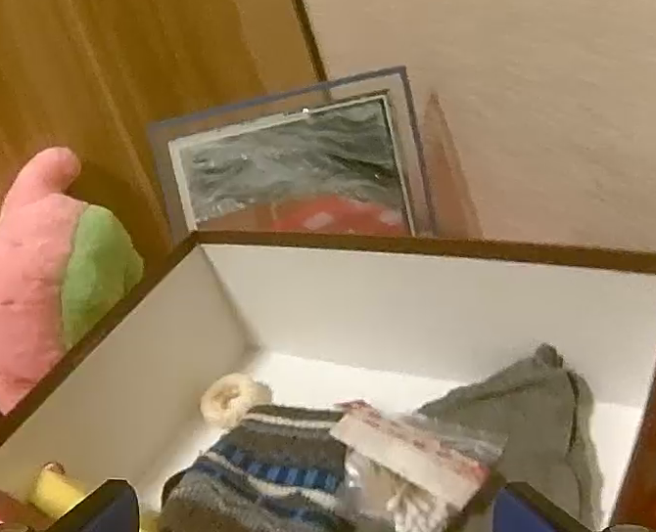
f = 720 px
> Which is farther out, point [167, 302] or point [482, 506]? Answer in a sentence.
Point [167, 302] is the more distant one.
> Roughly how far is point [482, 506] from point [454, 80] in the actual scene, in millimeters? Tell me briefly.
About 299 millimeters apart.
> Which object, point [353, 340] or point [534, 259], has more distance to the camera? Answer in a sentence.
The farther one is point [353, 340].
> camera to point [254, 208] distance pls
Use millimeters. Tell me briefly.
Estimated at 583 millimeters.
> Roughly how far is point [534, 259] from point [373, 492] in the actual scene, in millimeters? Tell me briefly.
approx 153 millimeters
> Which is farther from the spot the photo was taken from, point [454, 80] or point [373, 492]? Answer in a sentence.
Point [454, 80] is deeper.
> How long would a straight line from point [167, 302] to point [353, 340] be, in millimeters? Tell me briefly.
About 133 millimeters, straight-line.
